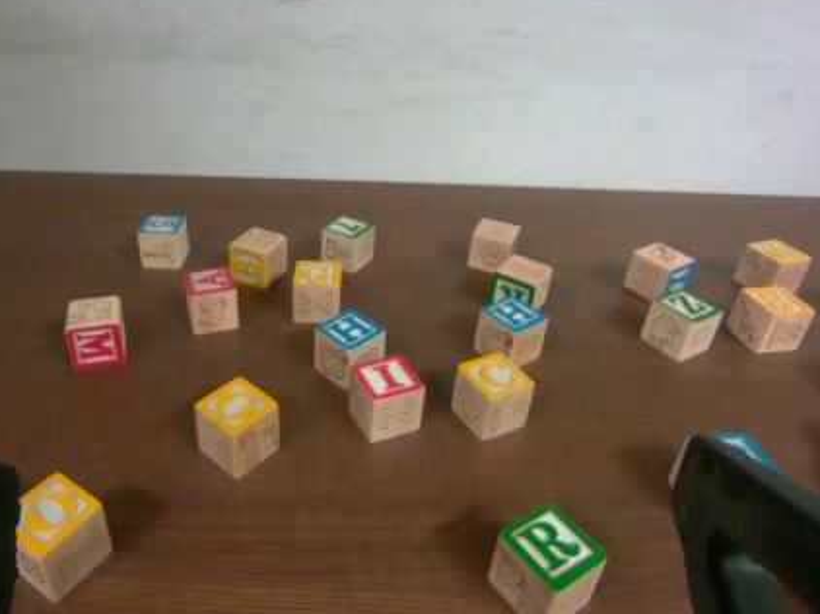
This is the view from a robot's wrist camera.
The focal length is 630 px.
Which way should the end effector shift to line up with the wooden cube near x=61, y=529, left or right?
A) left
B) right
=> A)
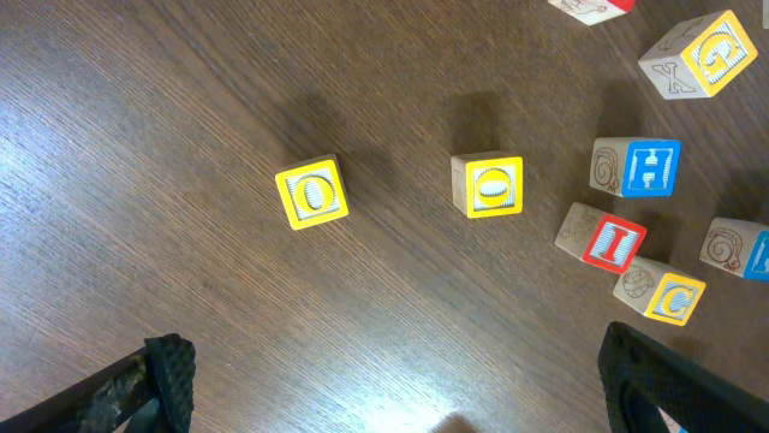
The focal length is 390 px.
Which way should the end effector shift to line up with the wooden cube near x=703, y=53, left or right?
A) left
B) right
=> B)
